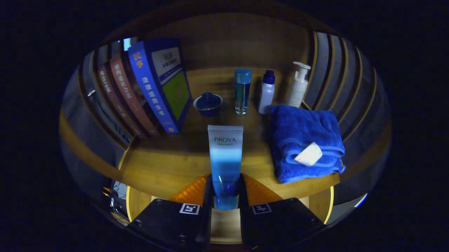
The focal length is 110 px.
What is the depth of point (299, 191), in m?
0.128
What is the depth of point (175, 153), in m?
0.194
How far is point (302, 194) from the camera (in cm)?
12.4
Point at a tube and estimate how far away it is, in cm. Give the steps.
Position in the image: (225, 157)
Edge pixels: (210, 167), (240, 167)
Apparent size = 240 - 210 = 30 px
Actual size: about 3.2 cm
Depth = focal length * actual size / apparent size = 110 * 3.2 / 30 = 11.7 cm
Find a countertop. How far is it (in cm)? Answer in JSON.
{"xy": [165, 164], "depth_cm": 17.6}
